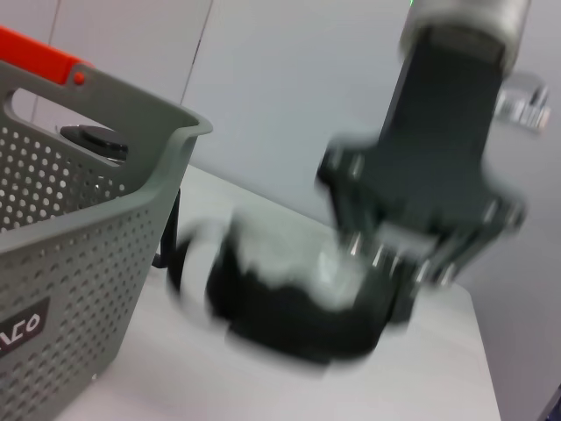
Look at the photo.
Length of the straight line joining the point at (448, 206) and the point at (486, 272)?
(A) 44 centimetres (B) 65 centimetres (C) 97 centimetres
Answer: B
Length of the straight line joining the point at (102, 107) and the point at (137, 89)?
(A) 1 centimetre (B) 2 centimetres (C) 6 centimetres (D) 3 centimetres
Answer: D
Length of the straight line joining the point at (84, 84) and the point at (234, 401)?
(A) 26 centimetres (B) 55 centimetres (C) 116 centimetres
Answer: A
What is the distance between the camera and the point at (234, 401)?
(A) 41 centimetres (B) 60 centimetres (C) 19 centimetres (D) 28 centimetres
Answer: A
For this image, determine the depth of the point at (102, 107).
(A) 72 centimetres (B) 39 centimetres
Answer: B
Tell me which of the point at (486, 272) and the point at (84, 84) is more distant from the lens.
(A) the point at (84, 84) (B) the point at (486, 272)
Answer: B
What's nearer the camera in this picture, the point at (181, 141) or the point at (137, 89)?
(A) the point at (181, 141) (B) the point at (137, 89)
Answer: A
